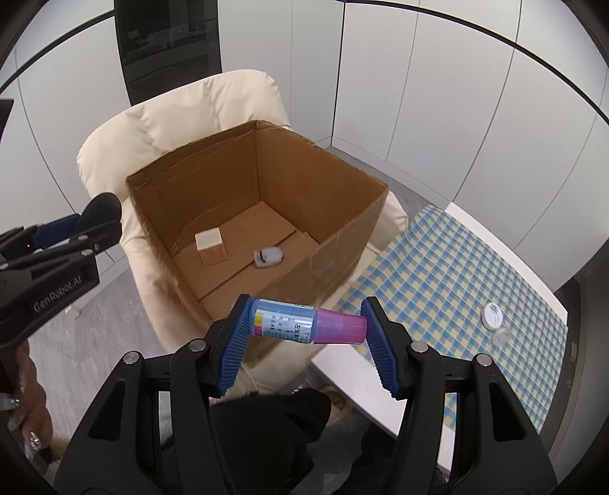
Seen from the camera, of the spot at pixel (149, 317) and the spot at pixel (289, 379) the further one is the spot at pixel (289, 379).
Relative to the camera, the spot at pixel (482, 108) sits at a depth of 28.1 in.
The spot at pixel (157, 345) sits 27.9 in from the camera.
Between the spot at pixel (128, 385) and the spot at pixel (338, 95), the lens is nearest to the spot at pixel (128, 385).
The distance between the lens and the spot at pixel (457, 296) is 15.2 in.
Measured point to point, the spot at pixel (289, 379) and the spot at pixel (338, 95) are 58.4 in apart.
